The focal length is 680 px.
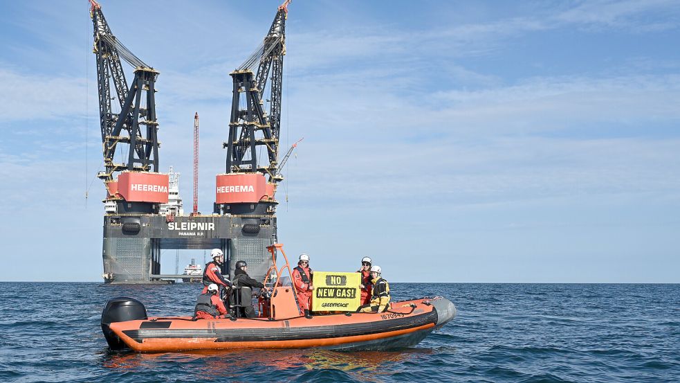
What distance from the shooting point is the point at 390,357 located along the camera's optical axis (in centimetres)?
1575

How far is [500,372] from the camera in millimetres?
14359

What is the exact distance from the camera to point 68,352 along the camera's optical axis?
16.1 meters

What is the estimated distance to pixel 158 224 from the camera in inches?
2741

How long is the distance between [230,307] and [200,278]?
186 feet

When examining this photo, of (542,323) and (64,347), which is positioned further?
(542,323)

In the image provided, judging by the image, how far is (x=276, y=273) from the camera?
54.5 feet

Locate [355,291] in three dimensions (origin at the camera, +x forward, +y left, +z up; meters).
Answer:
(16.73, -0.37, -2.47)

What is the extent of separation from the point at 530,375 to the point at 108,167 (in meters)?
65.3

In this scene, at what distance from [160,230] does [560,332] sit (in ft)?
178

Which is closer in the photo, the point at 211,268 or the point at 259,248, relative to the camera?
the point at 211,268

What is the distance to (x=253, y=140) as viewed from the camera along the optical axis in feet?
241

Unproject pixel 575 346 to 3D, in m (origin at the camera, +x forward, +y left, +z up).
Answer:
(18.05, -6.26, -4.11)

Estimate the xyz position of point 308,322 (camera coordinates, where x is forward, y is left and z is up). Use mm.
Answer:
(15711, 719, -3021)

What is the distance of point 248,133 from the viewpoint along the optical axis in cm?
7425

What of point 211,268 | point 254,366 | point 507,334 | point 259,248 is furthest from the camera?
point 259,248

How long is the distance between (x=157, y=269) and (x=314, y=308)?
63.4 metres

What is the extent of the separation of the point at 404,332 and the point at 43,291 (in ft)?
170

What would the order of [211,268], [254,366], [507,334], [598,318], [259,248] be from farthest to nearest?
[259,248] > [598,318] > [507,334] > [211,268] > [254,366]

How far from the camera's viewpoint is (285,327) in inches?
608

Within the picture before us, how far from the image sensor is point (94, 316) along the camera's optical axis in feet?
85.5

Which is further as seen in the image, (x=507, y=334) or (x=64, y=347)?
(x=507, y=334)

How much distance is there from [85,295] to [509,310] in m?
30.5
